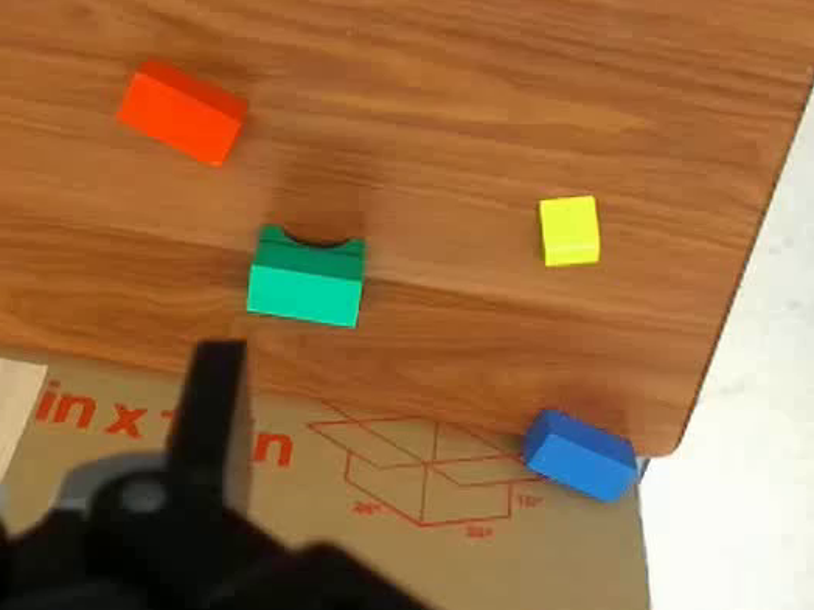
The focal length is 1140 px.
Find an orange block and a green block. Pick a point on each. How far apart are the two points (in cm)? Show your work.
Orange block: pixel (180, 110), depth ≈ 59.7 cm
Green block: pixel (305, 281), depth ≈ 59.9 cm
Offset in the image plane ≈ 11.1 cm
Depth offset = 59.9 − 59.7 = 0.2 cm
Straight-line distance = √(offset in the image plane² + depth offset²) = √(11.1² + 0.2²) = 11.1 cm
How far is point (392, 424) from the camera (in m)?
0.699
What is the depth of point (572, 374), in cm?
67.7
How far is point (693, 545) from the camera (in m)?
1.636
